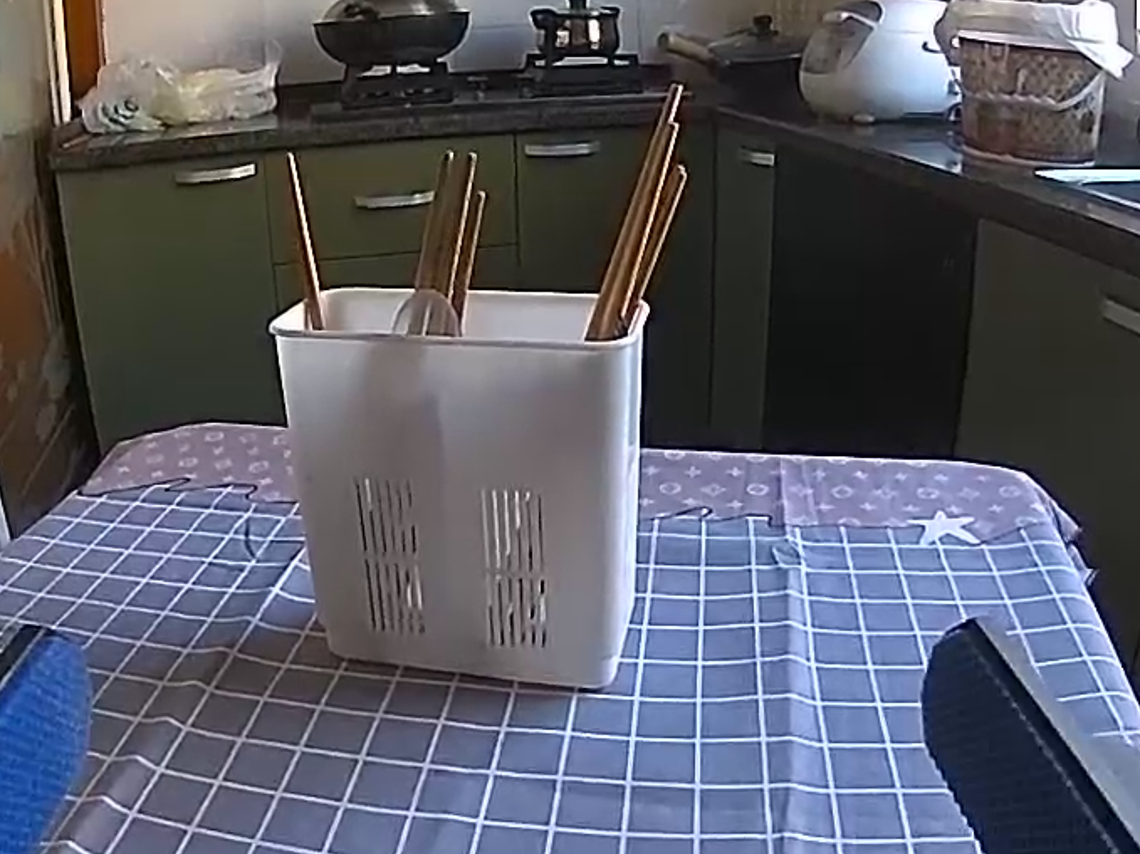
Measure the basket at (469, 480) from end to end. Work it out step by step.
True size ≈ 14.1 cm
Endpoints: (295, 480), (637, 493)
Size in the image = √((637 - 295)² + (493 - 480)²) = 342 px
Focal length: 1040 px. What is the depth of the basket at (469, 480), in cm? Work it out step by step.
Depth = focal length · true size / size in the image = 1040 · 14.1 / 342 = 42.9 cm
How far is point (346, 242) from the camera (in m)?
1.945
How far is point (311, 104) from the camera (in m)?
2.115
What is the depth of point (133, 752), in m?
0.391
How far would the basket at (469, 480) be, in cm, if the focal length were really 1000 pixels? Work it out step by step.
Depth = focal length · true size / size in the image = 1000 · 14.1 / 342 = 41.2 cm
